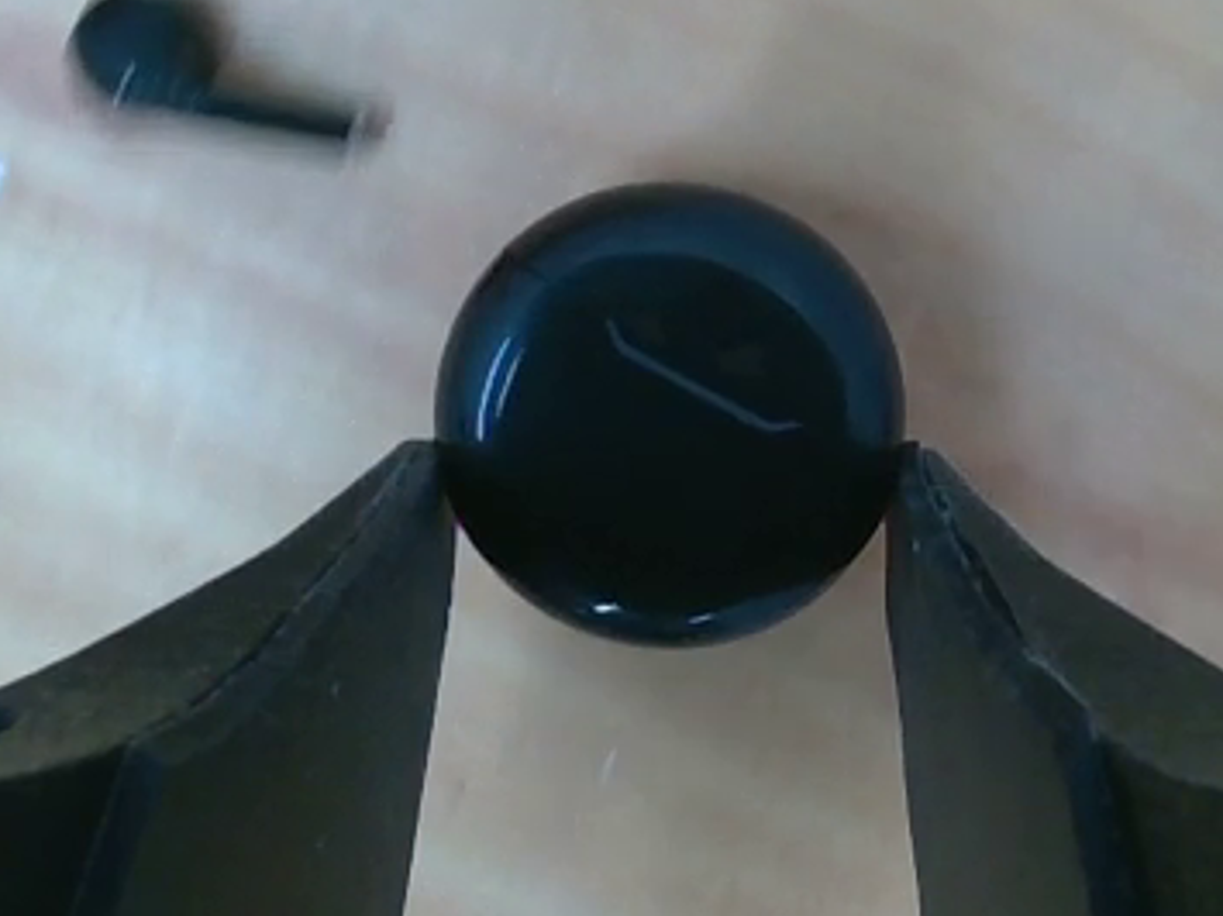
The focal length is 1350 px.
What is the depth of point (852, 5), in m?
0.157
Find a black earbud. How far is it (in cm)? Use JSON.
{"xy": [146, 39], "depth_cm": 15.0}
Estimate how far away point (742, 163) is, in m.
0.160
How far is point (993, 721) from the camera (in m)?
0.077
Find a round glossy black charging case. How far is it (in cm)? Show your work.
Pixel: (666, 401)
Opposite edges: (439, 414), (900, 414)
Span in pixels = 900 − 439 = 461 px
Actual span ≈ 4.7 cm
Distance = focal length × actual span / span in pixels = 1350 × 4.7 / 461 = 13.8 cm
